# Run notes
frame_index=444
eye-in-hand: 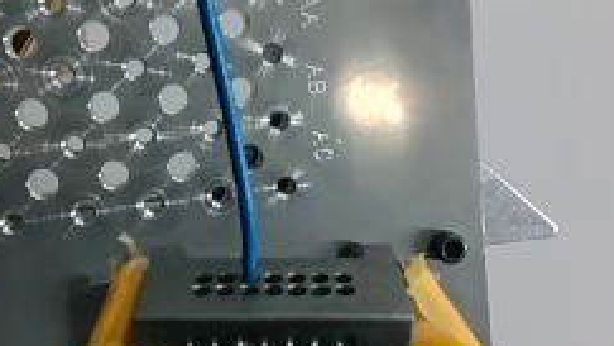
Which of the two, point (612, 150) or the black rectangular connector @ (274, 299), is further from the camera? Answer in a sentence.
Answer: Point (612, 150) is the farther one.
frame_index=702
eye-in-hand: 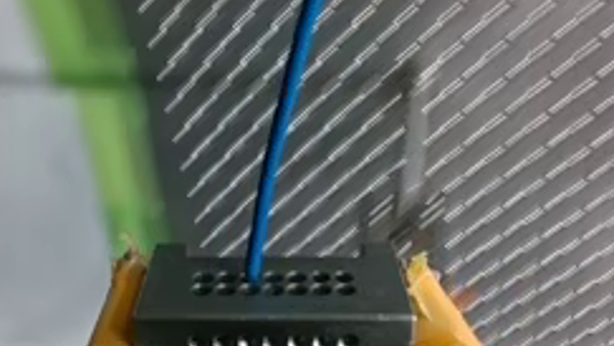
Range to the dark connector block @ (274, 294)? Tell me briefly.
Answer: About 123 millimetres.
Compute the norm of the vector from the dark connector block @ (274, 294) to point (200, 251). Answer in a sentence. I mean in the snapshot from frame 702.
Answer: My estimate is 363 millimetres.
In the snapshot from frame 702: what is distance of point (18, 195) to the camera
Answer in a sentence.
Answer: It's roughly 487 millimetres from the lens.
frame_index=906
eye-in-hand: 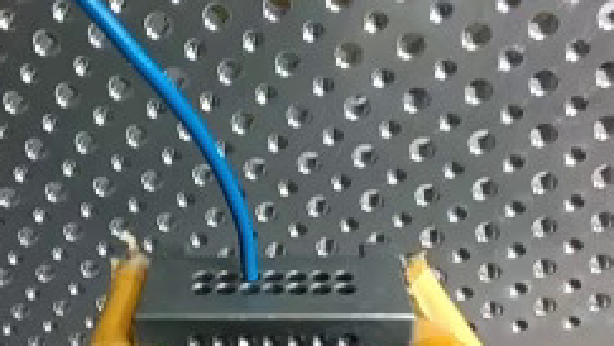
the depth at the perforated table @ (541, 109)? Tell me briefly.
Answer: Looks like 261 millimetres.
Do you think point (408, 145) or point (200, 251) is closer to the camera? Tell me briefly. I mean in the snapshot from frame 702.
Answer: Going with point (408, 145).
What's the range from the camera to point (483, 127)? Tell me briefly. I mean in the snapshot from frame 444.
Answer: 264 millimetres from the camera.
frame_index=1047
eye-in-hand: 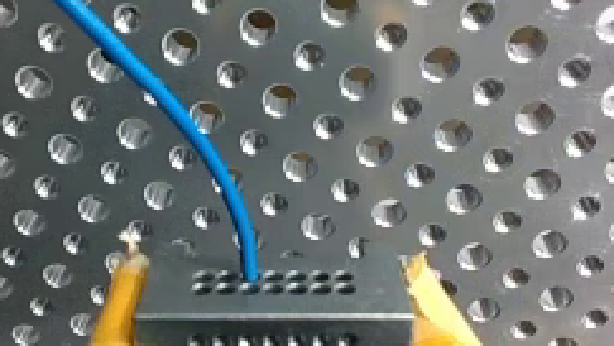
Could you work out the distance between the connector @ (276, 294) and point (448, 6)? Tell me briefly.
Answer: Approximately 89 millimetres.
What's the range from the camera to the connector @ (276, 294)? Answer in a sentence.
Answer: The connector @ (276, 294) sits about 126 millimetres away.
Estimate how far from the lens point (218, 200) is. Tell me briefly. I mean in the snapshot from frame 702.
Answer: 452 millimetres or so.
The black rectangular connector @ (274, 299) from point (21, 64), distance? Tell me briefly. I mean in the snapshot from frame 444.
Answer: 129 millimetres
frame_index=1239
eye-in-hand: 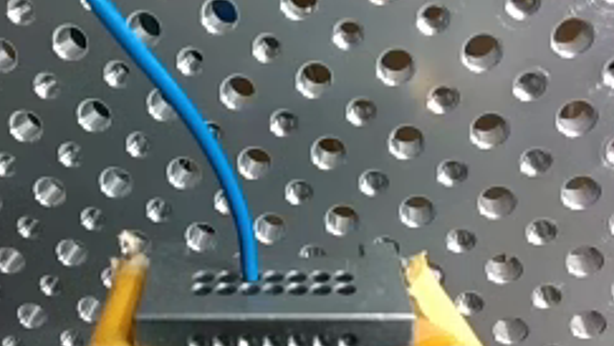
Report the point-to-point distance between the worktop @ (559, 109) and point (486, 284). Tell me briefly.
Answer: Looks like 52 millimetres.
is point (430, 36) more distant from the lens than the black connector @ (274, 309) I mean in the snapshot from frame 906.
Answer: yes
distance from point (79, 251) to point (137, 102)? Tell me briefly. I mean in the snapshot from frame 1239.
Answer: Roughly 55 millimetres in a straight line.
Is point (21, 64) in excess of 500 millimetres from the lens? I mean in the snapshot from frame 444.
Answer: no
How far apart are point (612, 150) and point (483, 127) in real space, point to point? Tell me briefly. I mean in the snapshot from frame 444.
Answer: About 51 millimetres, straight-line.
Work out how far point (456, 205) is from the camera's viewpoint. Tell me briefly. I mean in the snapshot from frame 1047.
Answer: Close to 213 millimetres.
